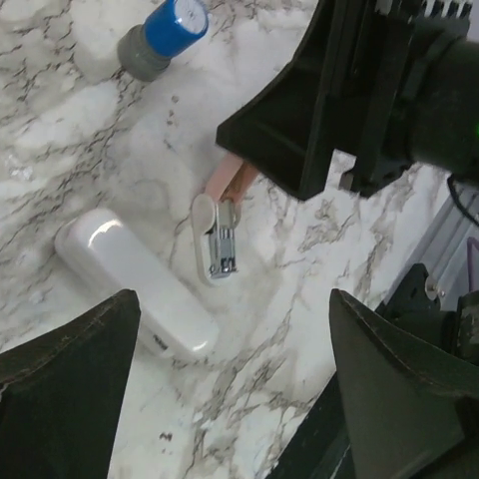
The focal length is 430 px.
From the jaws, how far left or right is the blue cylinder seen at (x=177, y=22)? 1.3 inches left
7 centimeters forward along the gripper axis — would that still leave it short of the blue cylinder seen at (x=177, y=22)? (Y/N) Y
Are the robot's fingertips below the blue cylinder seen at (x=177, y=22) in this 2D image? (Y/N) Y
